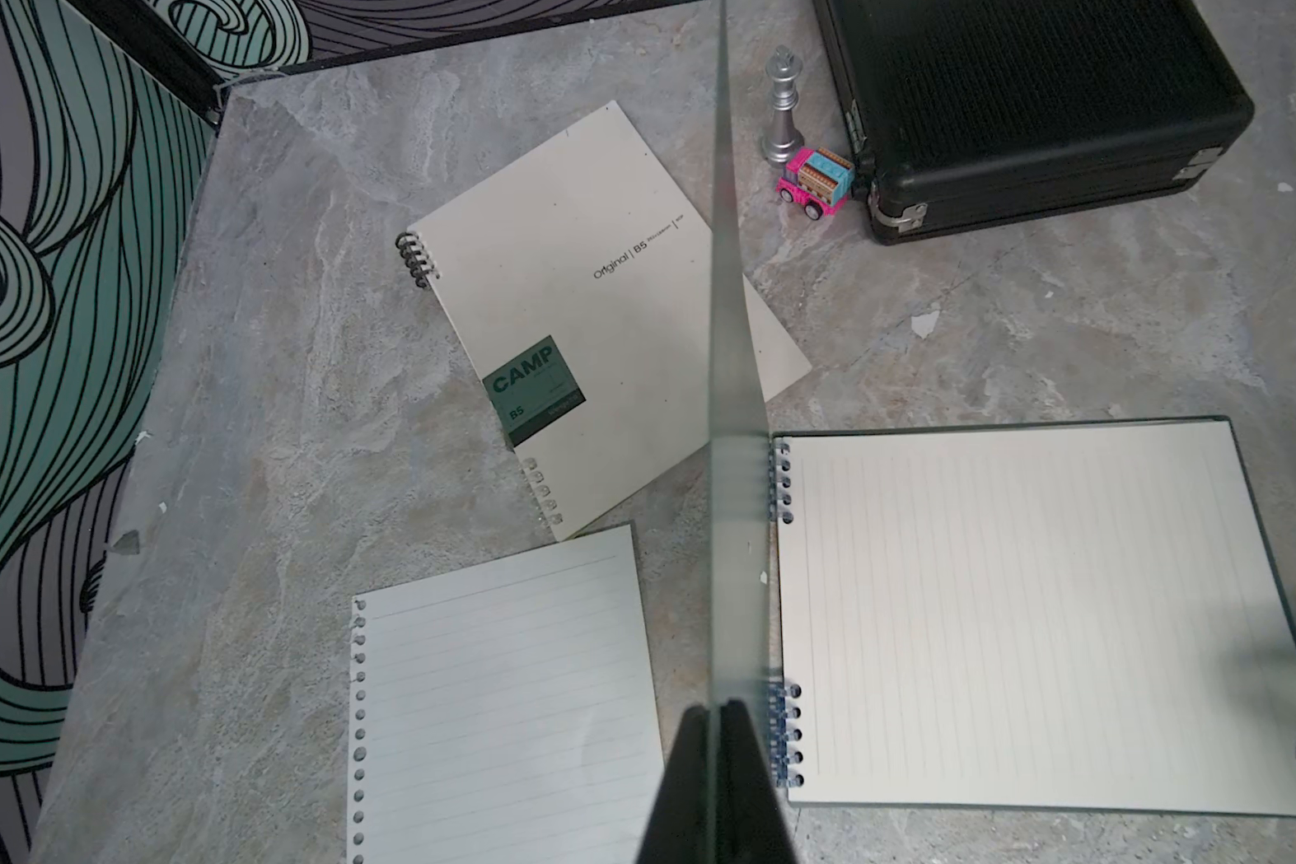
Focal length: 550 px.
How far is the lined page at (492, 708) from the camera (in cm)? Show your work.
Real size ≈ 17.8 cm
Edge pixels: (351, 708), (655, 708)
Size in the image = 655 - 351 = 304 px
Distance from the camera = focal length · real size / size in the image = 550 · 17.8 / 304 = 32.2 cm
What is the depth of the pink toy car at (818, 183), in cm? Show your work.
Real size ≈ 4.7 cm
Edge pixels: (787, 165), (847, 200)
Size in the image = √((847 - 787)² + (200 - 165)²) = 69 px
Distance from the camera = focal length · real size / size in the image = 550 · 4.7 / 69 = 37.5 cm
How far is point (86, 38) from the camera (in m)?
0.448
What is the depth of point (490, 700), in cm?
31.2
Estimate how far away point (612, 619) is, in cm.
31.9
